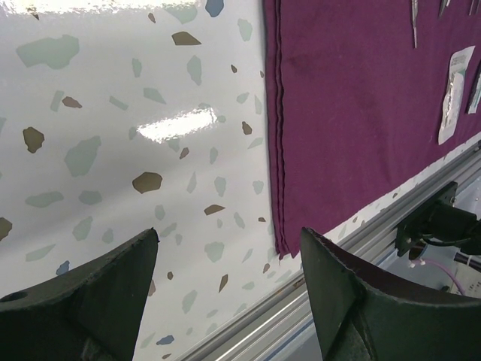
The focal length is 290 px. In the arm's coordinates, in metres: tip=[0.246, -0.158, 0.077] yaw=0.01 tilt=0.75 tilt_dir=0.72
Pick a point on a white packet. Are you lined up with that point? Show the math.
White packet: pixel (460, 59)
Going straight down, the gripper lands at: (174, 188)
Offset right in the picture ~ 0.427 m
Offset up in the picture ~ 0.092 m
Picture right, in the arm's axes = (cos(yaw), sin(yaw)) = (cos(0.01), sin(0.01)) = (1.000, 0.010)
Picture up, in the arm's axes = (-sin(yaw), cos(yaw)) = (-0.010, 1.000)
Move = offset right * picture right + offset up * picture up = 0.427 * (1.000, 0.010) + 0.092 * (-0.010, 1.000) = (0.426, 0.096) m
New position = tip + move = (0.246, -0.158) + (0.426, 0.096) = (0.672, -0.062) m
Distance to move = sqrt(0.426**2 + 0.096**2) = 0.437 m
Lined up (within 0.02 m)? 0.437 >= 0.02, so no
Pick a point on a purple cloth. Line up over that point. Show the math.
Purple cloth: pixel (355, 97)
Going straight down, the gripper lands at: (174, 188)
Offset right in the picture ~ 0.187 m
Offset up in the picture ~ 0.052 m
Picture right, in the arm's axes = (cos(yaw), sin(yaw)) = (cos(0.01), sin(0.01)) = (1.000, 0.010)
Picture up, in the arm's axes = (-sin(yaw), cos(yaw)) = (-0.010, 1.000)
Move = offset right * picture right + offset up * picture up = 0.187 * (1.000, 0.010) + 0.052 * (-0.010, 1.000) = (0.186, 0.054) m
New position = tip + move = (0.246, -0.158) + (0.186, 0.054) = (0.432, -0.104) m
Distance to move = sqrt(0.186**2 + 0.054**2) = 0.194 m
Lined up before the move (within 0.02 m)? 0.194 >= 0.02, so no
